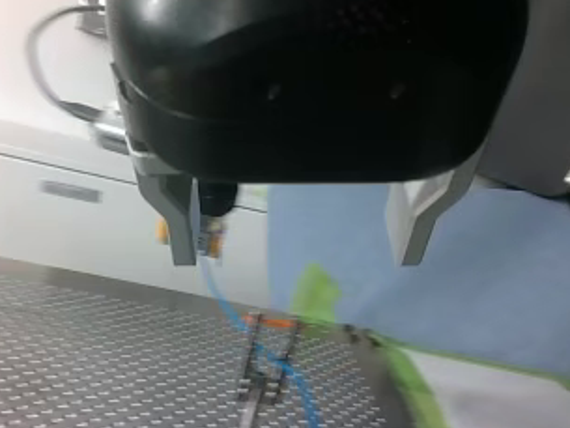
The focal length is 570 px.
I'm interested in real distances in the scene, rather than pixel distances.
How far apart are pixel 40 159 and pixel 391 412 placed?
86.9 cm

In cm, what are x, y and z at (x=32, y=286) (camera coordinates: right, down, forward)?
(-30.5, 8.8, 66.9)

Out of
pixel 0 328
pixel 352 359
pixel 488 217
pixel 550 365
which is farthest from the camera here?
pixel 488 217

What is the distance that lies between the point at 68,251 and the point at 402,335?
0.702 m

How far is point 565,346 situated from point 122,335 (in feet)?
2.434

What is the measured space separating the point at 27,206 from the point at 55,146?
16.0cm

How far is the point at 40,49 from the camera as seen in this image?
51.92 inches

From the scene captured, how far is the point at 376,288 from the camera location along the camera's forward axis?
1038 mm

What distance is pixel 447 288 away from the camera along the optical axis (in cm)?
105.1

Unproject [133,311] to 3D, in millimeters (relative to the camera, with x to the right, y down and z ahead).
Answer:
(-184, 118, 679)

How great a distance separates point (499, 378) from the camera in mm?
791

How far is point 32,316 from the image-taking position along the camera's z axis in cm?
60.3

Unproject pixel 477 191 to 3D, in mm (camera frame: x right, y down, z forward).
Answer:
(420, -48, 1275)

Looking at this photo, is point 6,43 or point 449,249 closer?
point 449,249

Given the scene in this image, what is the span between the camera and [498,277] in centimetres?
108.1

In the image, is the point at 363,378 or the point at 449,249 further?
the point at 449,249

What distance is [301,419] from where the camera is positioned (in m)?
0.554

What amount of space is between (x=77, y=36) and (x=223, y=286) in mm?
686

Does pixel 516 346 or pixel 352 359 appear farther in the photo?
pixel 516 346

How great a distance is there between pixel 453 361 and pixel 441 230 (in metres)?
0.408

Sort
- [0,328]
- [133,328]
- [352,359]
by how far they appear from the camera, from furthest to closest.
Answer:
[352,359] > [133,328] > [0,328]

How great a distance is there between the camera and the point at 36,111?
1.348 meters

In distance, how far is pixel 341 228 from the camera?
115.0 centimetres
